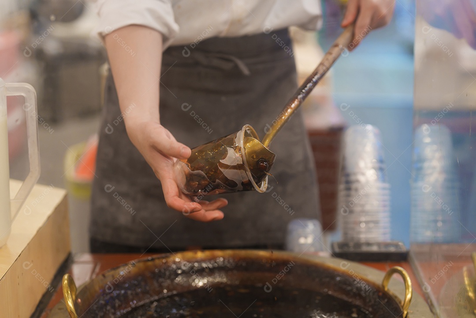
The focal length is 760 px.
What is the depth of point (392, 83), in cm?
255.8
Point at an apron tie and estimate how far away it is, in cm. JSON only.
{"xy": [221, 61], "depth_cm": 129.7}
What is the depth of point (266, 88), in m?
1.369
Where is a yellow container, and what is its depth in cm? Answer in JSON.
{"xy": [69, 175], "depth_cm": 183.8}
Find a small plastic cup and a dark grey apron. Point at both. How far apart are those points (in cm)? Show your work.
Small plastic cup: at (221, 167), depth ≈ 98.6 cm
Dark grey apron: at (196, 121), depth ≈ 134.1 cm
Gap in the image plane ≈ 9.2 cm
Depth gap = 134.1 − 98.6 = 35.5 cm
Total distance = √(gap in the image plane² + depth gap²) = √(9.2² + 35.5²) = 36.7 cm
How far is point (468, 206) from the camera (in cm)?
99.4
